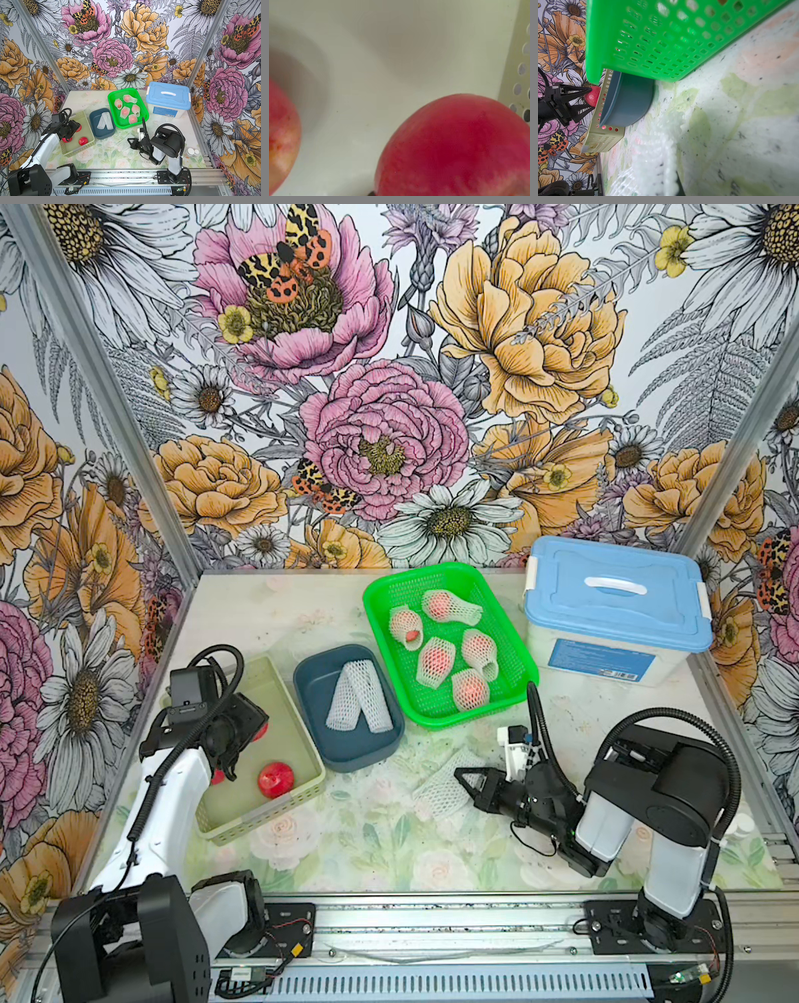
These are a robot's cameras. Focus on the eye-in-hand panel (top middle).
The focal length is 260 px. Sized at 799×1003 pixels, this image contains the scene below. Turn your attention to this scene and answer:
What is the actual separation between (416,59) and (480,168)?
11.4cm

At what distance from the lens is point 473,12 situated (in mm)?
178

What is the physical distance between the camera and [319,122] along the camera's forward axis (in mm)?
171

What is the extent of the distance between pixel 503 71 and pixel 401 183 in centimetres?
14.5

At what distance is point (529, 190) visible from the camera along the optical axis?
73 mm

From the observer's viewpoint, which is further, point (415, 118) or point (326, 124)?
point (326, 124)

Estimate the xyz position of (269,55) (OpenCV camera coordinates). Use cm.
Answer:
(-6.7, -2.3, 15.9)

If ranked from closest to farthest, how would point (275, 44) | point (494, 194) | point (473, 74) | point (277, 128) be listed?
point (494, 194), point (277, 128), point (275, 44), point (473, 74)

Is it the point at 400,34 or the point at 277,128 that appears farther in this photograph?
the point at 400,34

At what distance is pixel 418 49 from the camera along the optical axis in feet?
0.57

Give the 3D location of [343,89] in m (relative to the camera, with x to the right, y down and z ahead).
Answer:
(-0.031, -0.006, 0.171)

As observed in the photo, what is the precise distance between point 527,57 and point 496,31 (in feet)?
0.10

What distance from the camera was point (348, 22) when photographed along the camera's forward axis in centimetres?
16.4

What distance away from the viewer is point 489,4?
0.18m

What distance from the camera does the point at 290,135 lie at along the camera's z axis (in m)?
0.13

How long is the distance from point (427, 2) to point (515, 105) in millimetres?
95

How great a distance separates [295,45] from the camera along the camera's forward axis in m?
0.16

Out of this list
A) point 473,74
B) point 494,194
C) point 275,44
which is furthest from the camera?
point 473,74

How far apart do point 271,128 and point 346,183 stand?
0.07 m

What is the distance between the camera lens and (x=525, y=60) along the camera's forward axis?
6.70 inches

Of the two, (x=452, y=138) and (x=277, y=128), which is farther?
(x=277, y=128)

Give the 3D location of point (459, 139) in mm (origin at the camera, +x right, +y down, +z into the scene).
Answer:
(18, 11, 75)

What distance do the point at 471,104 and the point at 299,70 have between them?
0.11m
